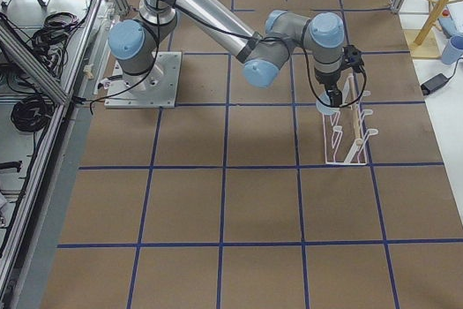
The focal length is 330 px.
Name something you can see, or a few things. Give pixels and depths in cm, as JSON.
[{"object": "wooden mug tree stand", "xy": [425, 42], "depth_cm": 140.1}, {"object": "black power adapter", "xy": [433, 84], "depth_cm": 128.3}]
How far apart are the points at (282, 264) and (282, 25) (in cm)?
64.8
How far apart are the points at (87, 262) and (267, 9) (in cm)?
114.6
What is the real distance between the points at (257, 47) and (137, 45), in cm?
48.2
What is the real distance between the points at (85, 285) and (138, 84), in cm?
63.9
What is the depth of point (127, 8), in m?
1.39
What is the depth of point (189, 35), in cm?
134.2
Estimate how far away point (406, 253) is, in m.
0.93
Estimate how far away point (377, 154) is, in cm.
108.0
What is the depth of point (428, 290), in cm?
88.0
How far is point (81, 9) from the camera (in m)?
2.36
